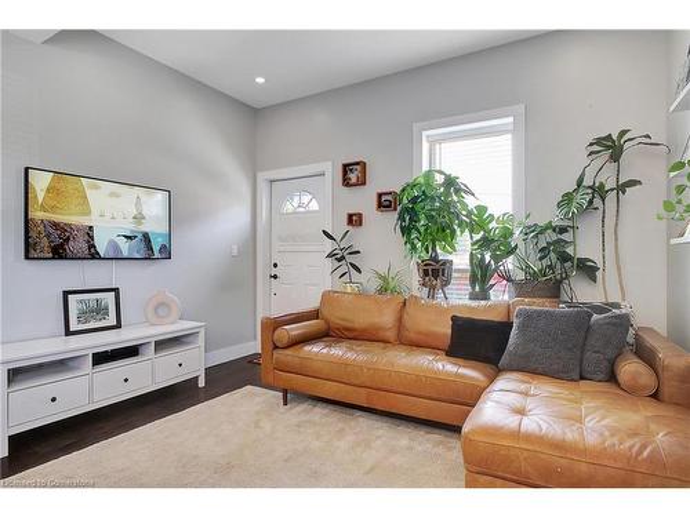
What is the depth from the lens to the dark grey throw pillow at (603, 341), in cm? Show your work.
Edges: (613, 310), (598, 381)
Actual size across the line of sight ≈ 38.9 cm
Size in pixels = √((613 − 598)² + (381 − 310)²) = 73 px
Focal length ≈ 370 px
Distance from the camera = focal length × actual size ÷ size in pixels = 370 × 38.9 ÷ 73 = 197.2 cm
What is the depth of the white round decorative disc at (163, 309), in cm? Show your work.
Edges: (144, 307), (180, 307)
Actual size across the line of sight ≈ 31.2 cm
Size in pixels = 180 − 144 = 36 px
Distance from the camera = focal length × actual size ÷ size in pixels = 370 × 31.2 ÷ 36 = 320.7 cm
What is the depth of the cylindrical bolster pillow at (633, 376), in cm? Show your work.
Edges: (615, 361), (654, 393)
Actual size across the line of sight ≈ 24.0 cm
Size in pixels = √((654 − 615)² + (393 − 361)²) = 50 px
Distance from the camera = focal length × actual size ÷ size in pixels = 370 × 24.0 ÷ 50 = 177.6 cm
